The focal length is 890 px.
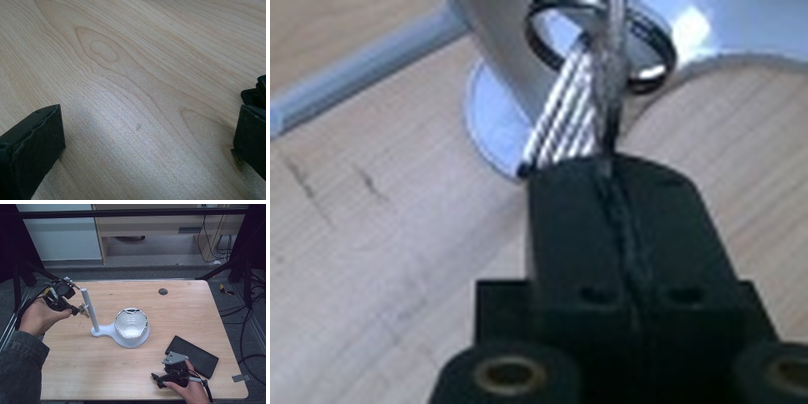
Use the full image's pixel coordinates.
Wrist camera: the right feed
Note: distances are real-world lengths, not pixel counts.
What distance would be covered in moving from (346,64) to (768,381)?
133mm

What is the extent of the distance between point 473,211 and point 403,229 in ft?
0.088

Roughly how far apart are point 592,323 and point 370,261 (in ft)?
0.855

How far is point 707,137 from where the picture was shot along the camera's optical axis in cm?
32.7

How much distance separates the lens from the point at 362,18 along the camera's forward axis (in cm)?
34.1

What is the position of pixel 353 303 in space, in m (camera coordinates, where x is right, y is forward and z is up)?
(-0.069, 0.331, -0.037)

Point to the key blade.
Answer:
(571, 109)

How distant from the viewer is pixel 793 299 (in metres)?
0.320

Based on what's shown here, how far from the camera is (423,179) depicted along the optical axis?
33.3 centimetres

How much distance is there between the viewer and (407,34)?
19.4cm

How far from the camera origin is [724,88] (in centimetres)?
32.8

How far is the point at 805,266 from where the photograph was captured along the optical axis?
0.321m

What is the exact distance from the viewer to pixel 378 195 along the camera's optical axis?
1.096 ft

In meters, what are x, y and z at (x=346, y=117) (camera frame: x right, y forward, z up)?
(-0.074, 0.338, 0.032)

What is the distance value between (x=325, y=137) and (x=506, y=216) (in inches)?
2.98
